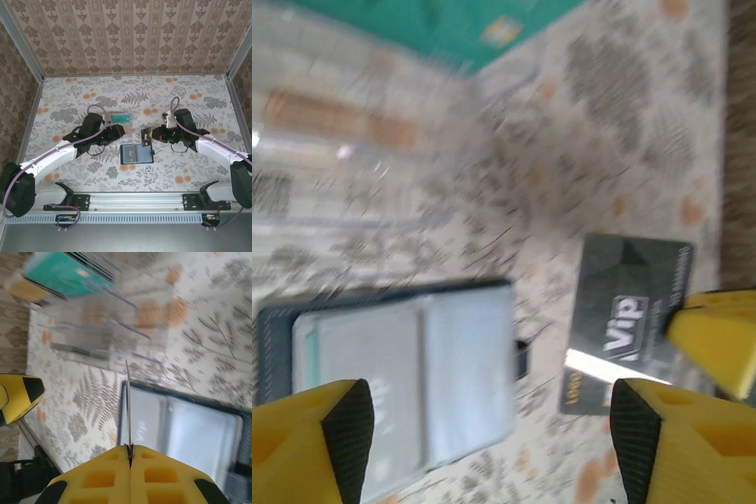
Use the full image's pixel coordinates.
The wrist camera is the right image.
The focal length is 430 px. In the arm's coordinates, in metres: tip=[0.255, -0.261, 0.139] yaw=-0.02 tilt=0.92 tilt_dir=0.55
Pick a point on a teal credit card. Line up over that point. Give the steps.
Teal credit card: at (437, 13)
Spot straight below the gripper: (279, 328)
Gap right in the picture ≈ 0.011 m
Gap up in the picture ≈ 0.100 m
Picture right, in the arm's axes = (cos(yaw), sin(yaw)) = (cos(-0.02), sin(-0.02)) = (1.000, -0.020)
Picture up, in the arm's axes = (-sin(yaw), cos(yaw)) = (0.020, 1.000)
Move = gap right × picture right + gap up × picture up = 0.011 × (1.000, -0.020) + 0.100 × (0.020, 1.000) = (0.013, 0.100) m
New position = tip + move = (0.255, -0.261) + (0.013, 0.100) = (0.268, -0.161) m
Length of the move = √(0.013² + 0.100²) = 0.101 m
Already lined up (within 0.02 m)? 0.101 ≥ 0.02, so no
